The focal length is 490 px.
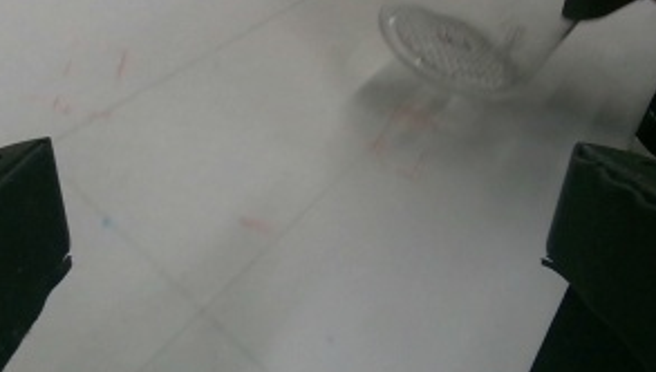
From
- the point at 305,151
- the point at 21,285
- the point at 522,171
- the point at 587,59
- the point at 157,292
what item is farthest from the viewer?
the point at 587,59

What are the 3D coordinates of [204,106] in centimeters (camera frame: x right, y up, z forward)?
(-5.8, 3.7, 22.3)

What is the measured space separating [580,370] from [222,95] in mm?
193

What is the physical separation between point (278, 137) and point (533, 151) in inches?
5.74

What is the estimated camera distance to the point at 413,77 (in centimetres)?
28.4

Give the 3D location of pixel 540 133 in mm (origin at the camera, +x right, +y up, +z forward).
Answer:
(120, 30, 291)

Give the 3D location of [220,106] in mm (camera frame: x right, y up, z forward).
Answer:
(-51, 37, 226)

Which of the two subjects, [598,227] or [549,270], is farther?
[549,270]

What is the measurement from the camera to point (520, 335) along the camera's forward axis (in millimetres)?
207

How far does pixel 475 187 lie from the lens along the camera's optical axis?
0.815 feet

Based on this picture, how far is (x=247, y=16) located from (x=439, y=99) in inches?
4.58

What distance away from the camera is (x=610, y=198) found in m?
0.076

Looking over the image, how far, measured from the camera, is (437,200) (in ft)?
0.772

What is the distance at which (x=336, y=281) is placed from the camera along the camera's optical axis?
19.3 cm

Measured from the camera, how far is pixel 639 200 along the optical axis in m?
0.071

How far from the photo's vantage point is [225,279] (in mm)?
178

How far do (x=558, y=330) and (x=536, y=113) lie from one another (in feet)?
0.457

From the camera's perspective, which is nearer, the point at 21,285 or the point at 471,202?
the point at 21,285

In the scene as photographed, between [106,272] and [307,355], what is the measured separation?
78 millimetres

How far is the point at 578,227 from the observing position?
82mm

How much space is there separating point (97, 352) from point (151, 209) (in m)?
0.057

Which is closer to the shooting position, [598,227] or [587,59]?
[598,227]

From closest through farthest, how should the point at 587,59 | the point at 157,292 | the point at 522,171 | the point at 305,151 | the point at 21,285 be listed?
1. the point at 21,285
2. the point at 157,292
3. the point at 305,151
4. the point at 522,171
5. the point at 587,59
